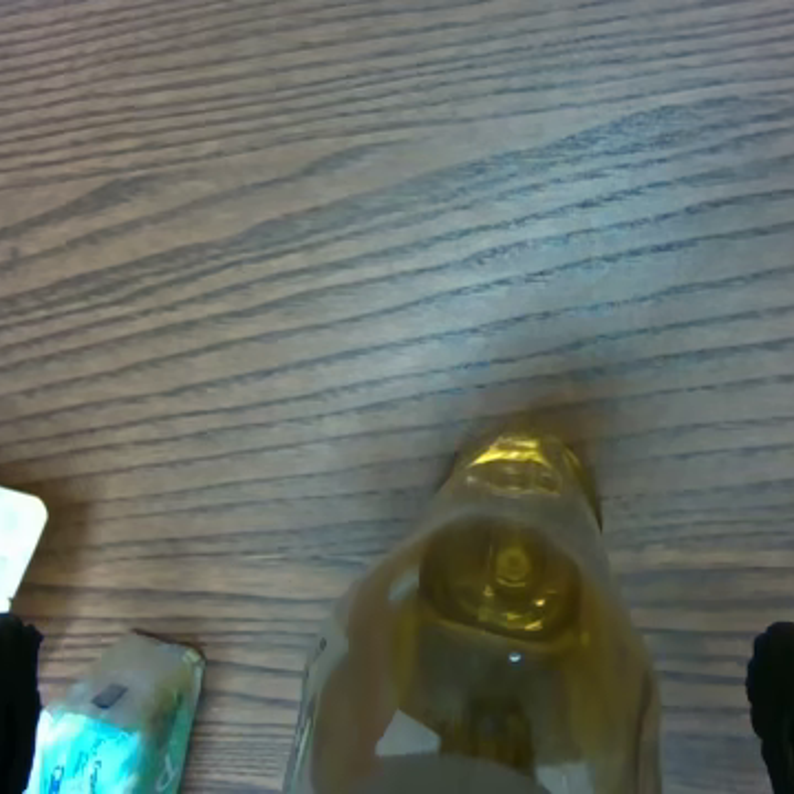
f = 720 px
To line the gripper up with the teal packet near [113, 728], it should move 0.07 m left and 0.08 m down.
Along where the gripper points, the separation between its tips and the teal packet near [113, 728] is 0.05 m.
